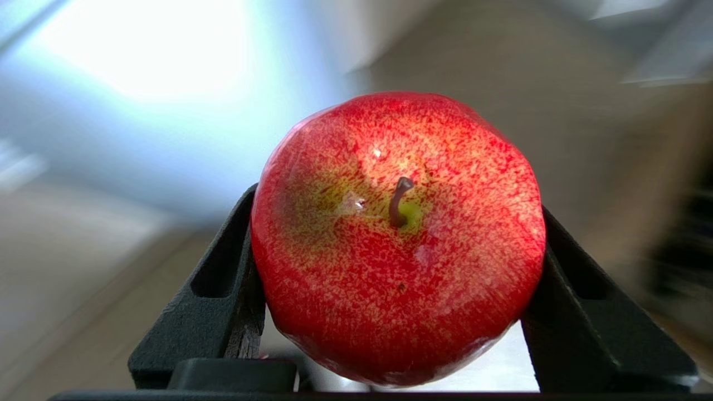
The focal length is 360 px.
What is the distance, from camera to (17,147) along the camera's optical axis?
1.761 feet

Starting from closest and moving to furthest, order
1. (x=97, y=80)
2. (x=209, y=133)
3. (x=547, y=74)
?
1. (x=97, y=80)
2. (x=209, y=133)
3. (x=547, y=74)

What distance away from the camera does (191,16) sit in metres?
0.57

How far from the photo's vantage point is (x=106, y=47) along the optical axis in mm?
520

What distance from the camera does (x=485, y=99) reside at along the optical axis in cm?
112.2

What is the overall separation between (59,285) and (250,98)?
2.358 feet

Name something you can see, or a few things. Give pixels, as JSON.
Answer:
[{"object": "apple", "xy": [398, 239]}]

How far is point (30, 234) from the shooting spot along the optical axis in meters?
0.76

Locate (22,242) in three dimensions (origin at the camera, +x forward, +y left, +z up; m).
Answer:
(0.759, 0.712, -0.086)

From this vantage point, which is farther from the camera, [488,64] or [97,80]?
[488,64]

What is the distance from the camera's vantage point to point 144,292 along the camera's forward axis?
3.768ft

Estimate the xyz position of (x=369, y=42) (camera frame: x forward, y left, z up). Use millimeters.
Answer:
(1081, -36, 483)

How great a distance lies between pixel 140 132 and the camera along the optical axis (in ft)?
2.16

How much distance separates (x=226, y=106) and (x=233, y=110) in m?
0.02

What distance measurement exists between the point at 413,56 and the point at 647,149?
2.473ft

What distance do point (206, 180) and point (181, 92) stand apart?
0.914ft

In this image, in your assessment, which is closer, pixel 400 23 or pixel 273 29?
pixel 273 29

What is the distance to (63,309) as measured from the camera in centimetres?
101.5
